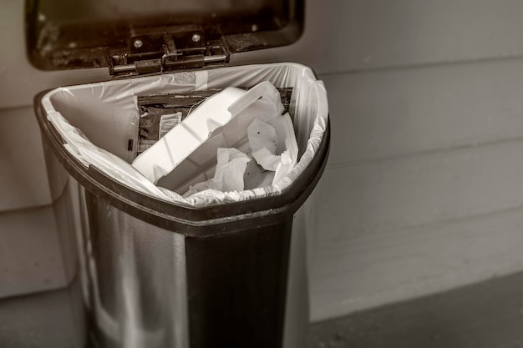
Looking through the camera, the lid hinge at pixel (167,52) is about 129 cm away.
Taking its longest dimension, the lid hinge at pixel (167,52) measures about 17 cm.
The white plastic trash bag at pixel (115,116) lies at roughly 133 cm from the camera.
